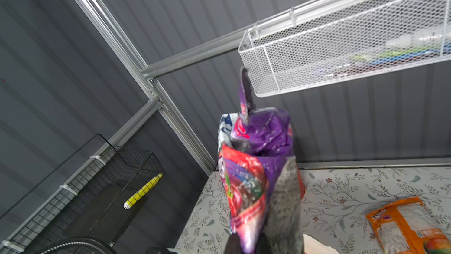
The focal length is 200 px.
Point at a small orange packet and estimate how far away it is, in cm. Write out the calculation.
Position in the image: (420, 251)
Edges: (384, 252), (438, 228)
Span in pixels = sqrt((438 - 384)**2 + (252 - 228)**2) = 59 px
Physical span ~ 11.7 cm
Distance = focal length * physical span / span in pixels = 200 * 11.7 / 59 = 39.7 cm
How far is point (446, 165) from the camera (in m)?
0.533
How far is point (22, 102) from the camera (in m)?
0.452
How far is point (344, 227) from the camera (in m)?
0.529
